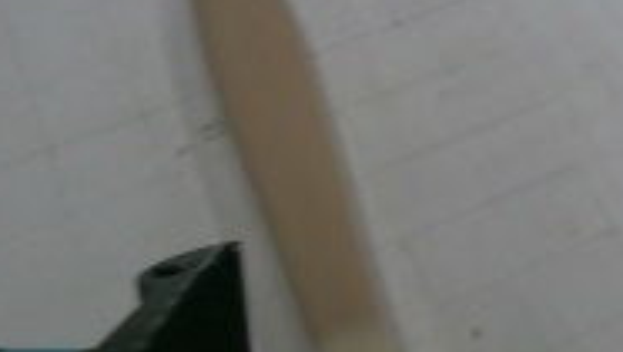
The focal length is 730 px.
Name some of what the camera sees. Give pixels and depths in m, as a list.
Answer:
- handle [313,216]: 0.162 m

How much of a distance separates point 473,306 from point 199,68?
3.72 inches

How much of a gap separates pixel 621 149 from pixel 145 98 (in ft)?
0.399

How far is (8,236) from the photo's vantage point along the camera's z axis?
18.5cm

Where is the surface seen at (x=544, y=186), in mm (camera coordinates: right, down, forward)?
(57, 2, 174)

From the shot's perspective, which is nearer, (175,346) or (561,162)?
(175,346)

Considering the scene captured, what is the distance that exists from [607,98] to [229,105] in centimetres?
9.6

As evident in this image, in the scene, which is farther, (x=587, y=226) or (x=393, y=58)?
(x=393, y=58)

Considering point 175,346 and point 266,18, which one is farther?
point 266,18

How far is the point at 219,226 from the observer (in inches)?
7.07

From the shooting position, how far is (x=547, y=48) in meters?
0.192

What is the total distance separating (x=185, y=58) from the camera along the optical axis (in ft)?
0.665

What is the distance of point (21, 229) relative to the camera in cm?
18.5

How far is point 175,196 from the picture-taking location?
0.606ft

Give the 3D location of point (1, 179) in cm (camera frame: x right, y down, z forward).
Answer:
(-7.3, 0.2, 19.2)

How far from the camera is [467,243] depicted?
0.170 m

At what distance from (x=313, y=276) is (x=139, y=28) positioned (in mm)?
90

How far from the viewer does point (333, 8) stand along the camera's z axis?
20.5 cm
